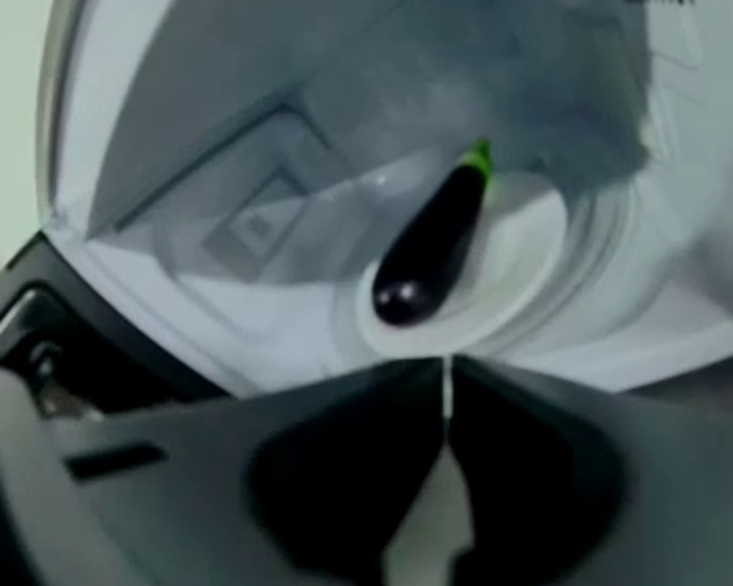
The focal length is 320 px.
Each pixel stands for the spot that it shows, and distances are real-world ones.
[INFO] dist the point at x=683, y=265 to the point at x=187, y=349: 277 millimeters
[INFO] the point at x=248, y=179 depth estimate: 291 millimeters
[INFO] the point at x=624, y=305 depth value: 106 millimeters
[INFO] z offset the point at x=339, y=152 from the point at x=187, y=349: 150 millimeters
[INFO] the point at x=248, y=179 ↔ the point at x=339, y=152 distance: 123 millimeters
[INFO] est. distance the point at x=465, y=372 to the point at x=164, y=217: 225 millimeters
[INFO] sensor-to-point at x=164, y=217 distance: 216 millimeters
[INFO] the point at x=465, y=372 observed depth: 94 millimeters
